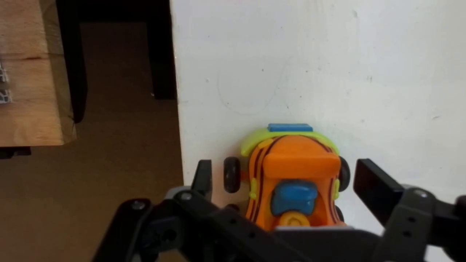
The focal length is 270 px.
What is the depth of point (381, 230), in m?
0.24
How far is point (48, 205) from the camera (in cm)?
101.1
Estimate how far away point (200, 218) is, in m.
0.10
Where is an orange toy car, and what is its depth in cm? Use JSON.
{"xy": [296, 175], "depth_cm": 16.1}
